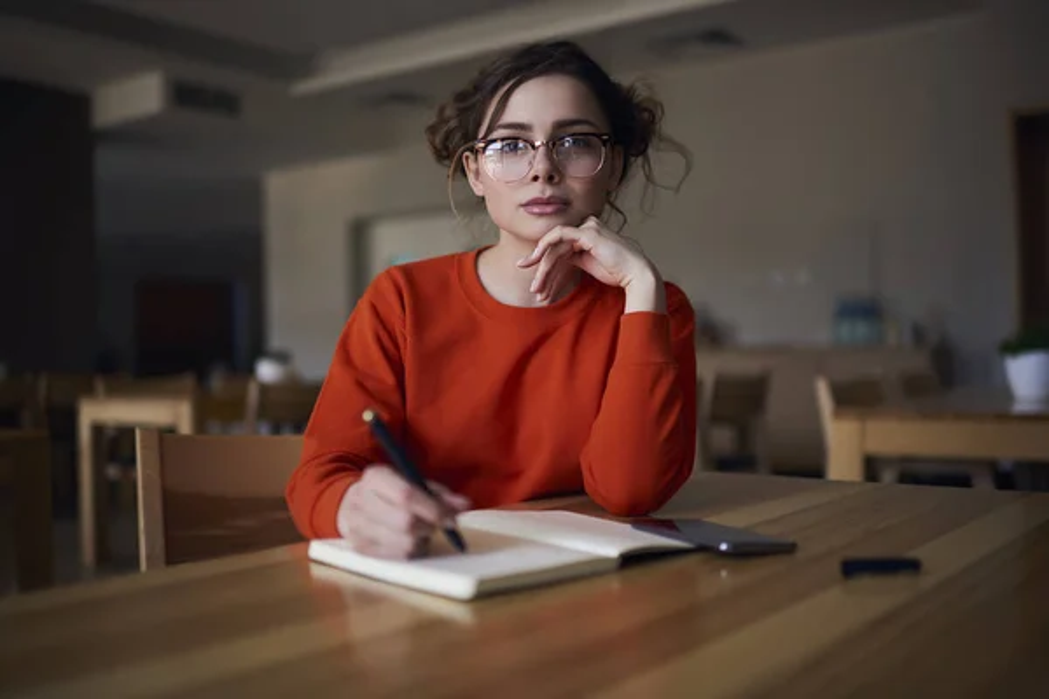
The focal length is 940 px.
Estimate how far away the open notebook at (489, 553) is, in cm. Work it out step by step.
Endpoints: (310, 556), (693, 546)
Physical size ≈ 29.4 cm
Size in the image = √((693 − 310)² + (556 − 546)²) = 383 px
Distance from the camera = focal length × physical size / size in the image = 940 × 29.4 / 383 = 72.2 cm
